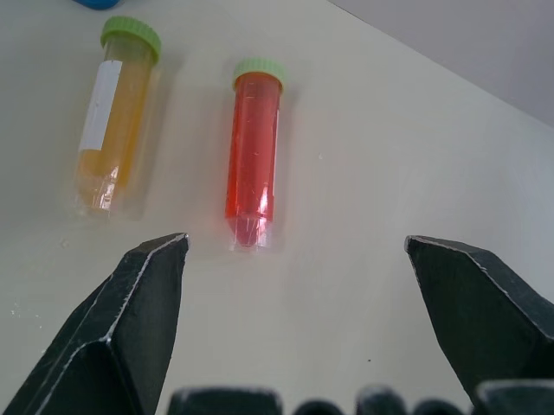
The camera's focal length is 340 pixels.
Quick one: depth of point 218,168?
a. 14.0 cm
b. 22.9 cm
b.
How far is point 218,169 from me, looking through this camera?
a. 22.9 cm
b. 36.0 cm
a.
Is the red tube at pixel 253,160 farther from the camera than point 502,300?
a. Yes
b. No
a.
Find the distance between the yellow tube at pixel 116,115 and the camera.
a. 36.6 cm
b. 19.9 cm
b.
From the camera's point of view, is point 448,328 more than 10 cm away?
a. No
b. Yes
a.
What distance separates point 202,98 from the camera?
a. 12.0 cm
b. 48.5 cm
c. 24.1 cm
d. 97.6 cm
c.
